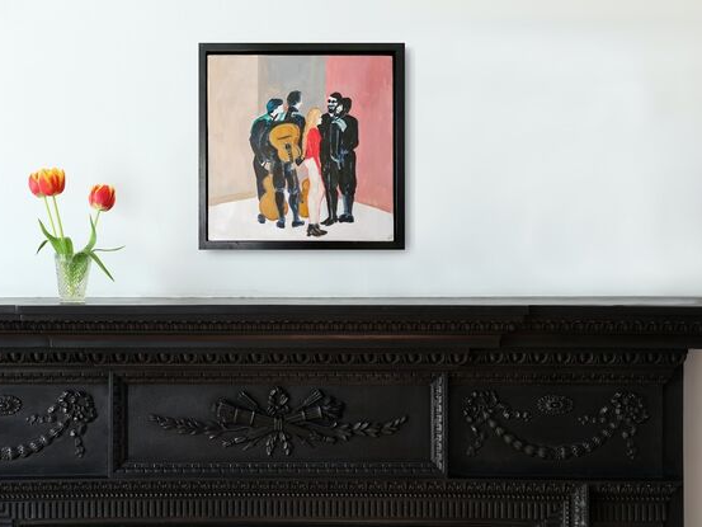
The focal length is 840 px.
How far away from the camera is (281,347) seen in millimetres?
1882

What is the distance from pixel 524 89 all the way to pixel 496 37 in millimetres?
157

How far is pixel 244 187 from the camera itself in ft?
7.29

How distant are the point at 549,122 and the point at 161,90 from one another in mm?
1026

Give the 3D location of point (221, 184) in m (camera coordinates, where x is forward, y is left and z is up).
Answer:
(2.22, 0.34, 0.21)

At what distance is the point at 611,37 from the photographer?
2.22m

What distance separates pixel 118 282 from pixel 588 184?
127 centimetres

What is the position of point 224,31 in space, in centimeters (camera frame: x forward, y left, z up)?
(222, 34, 61)

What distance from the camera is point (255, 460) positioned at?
1.99 meters

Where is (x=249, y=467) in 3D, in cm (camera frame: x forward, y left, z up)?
(199, 24, -48)

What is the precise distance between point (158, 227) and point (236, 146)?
0.98ft

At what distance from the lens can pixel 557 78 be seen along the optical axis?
2.22 meters

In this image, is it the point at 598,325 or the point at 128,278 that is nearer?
the point at 598,325

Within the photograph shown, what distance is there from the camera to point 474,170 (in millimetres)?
2229

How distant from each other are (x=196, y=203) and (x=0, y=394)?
67 cm

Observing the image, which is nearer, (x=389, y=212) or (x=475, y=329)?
(x=475, y=329)

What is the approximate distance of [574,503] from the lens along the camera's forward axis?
2.00 m

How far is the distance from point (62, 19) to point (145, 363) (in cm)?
96

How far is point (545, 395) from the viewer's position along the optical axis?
2011 millimetres

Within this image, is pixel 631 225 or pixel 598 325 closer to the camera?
pixel 598 325

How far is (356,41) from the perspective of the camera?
7.30 ft
